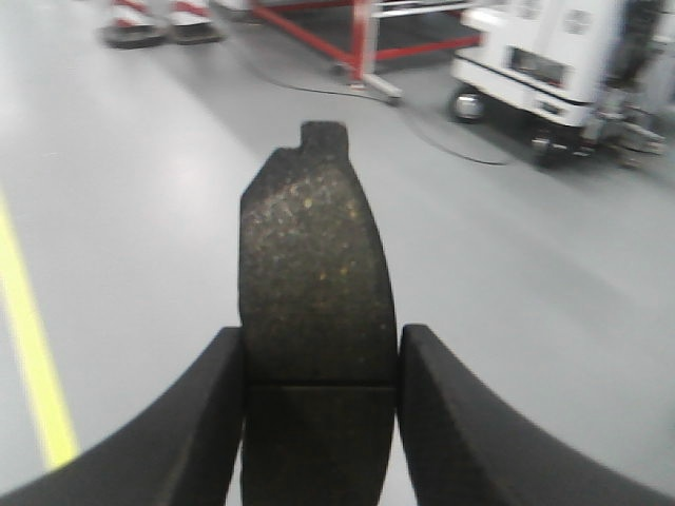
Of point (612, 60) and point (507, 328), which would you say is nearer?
point (507, 328)

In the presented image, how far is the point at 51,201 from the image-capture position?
1.907 meters

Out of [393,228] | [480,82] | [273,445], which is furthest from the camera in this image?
[480,82]

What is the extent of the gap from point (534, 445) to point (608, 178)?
2556 mm

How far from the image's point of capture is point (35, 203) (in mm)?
1888

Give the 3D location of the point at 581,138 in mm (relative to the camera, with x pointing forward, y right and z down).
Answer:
(2295, 1134, -410)

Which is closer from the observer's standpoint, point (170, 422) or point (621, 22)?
point (170, 422)

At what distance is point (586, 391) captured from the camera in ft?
4.480

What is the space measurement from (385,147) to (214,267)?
1127 mm

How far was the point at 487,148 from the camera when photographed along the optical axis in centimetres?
249.0

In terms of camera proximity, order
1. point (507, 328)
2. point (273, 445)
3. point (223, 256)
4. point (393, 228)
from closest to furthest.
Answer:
point (273, 445) < point (507, 328) < point (223, 256) < point (393, 228)

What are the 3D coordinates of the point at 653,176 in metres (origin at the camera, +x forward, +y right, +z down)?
(2.342, 1.478, -0.249)

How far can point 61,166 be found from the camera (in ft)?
6.942

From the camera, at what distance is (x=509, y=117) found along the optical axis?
2516 mm

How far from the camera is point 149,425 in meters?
0.081

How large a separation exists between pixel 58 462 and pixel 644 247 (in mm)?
1948

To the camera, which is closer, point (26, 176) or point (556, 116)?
point (26, 176)

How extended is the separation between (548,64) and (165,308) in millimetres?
1801

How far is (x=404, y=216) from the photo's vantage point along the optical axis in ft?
6.515

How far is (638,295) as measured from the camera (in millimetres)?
1683

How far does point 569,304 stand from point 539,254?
24.8 centimetres

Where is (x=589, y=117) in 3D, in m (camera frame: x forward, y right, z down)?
(2.208, 1.121, -0.484)

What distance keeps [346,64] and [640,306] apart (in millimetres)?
2124
